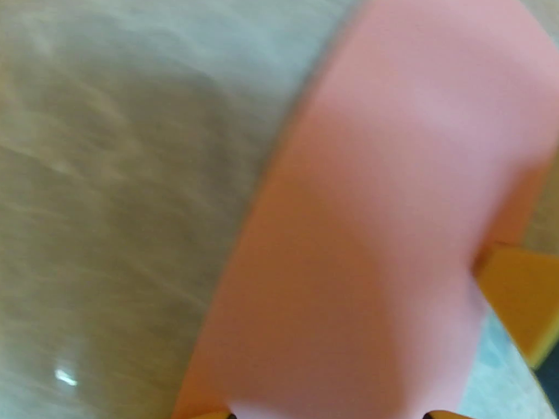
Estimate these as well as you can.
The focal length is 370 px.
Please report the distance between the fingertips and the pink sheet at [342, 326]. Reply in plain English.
That's about 2.7 cm.

